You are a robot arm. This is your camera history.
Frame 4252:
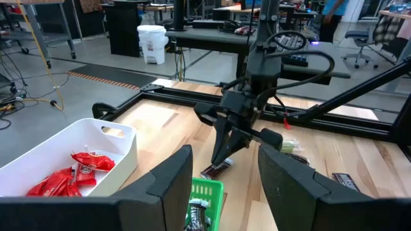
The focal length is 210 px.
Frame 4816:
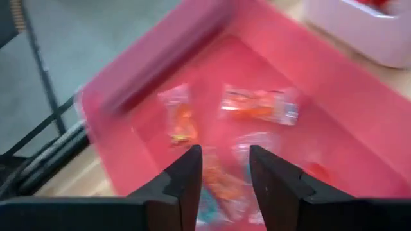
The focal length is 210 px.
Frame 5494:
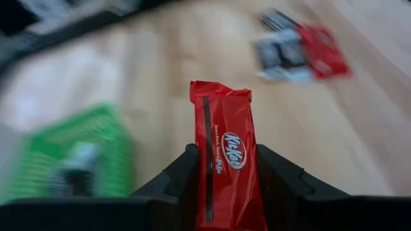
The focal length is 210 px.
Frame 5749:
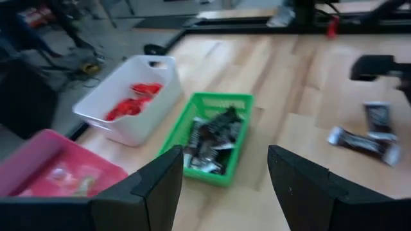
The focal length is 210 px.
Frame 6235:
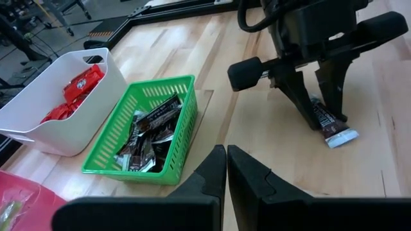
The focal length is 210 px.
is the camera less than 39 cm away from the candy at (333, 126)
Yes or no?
yes
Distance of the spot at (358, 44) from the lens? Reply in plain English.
The image puts the spot at (358, 44) at a depth of 21.6 cm.
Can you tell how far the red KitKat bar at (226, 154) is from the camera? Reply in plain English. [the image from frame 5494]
Along the camera's viewing axis, the red KitKat bar at (226, 154) is 9.5 cm out.
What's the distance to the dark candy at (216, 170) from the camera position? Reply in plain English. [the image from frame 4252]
The dark candy at (216, 170) appears at a camera distance of 42.3 cm.
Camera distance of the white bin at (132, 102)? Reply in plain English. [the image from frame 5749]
The estimated depth of the white bin at (132, 102) from the camera is 46.5 cm.
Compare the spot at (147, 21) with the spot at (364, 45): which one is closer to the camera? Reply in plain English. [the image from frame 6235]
Of the spot at (147, 21) and the spot at (364, 45), the lower depth value goes to the spot at (364, 45).
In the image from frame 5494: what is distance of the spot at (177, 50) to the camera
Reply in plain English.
The range from the camera to the spot at (177, 50) is 34.1 cm.
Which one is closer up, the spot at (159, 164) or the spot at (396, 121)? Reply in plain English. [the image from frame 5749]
Of the spot at (159, 164) and the spot at (396, 121), the camera is closer to the spot at (159, 164).
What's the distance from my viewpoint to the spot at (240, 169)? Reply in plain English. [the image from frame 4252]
The z-distance from the camera to the spot at (240, 169) is 42.7 cm.
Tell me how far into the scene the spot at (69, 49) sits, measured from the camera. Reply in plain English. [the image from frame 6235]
The depth of the spot at (69, 49) is 327.1 cm.
